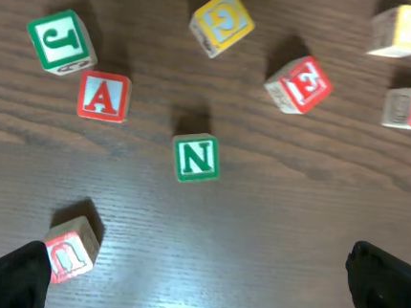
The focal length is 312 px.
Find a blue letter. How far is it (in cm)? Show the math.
Pixel: (221, 22)
Opposite edges: (197, 39), (244, 6)
Size in the image = √((244 - 197)² + (39 - 6)²) = 57 px
Actual size ≈ 3.8 cm
Distance = focal length · actual size / size in the image = 312 · 3.8 / 57 = 20.8 cm
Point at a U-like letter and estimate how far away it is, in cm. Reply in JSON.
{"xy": [72, 252], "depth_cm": 20.9}
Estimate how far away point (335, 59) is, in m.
0.246
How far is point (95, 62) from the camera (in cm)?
22.0
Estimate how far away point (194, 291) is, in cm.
25.9
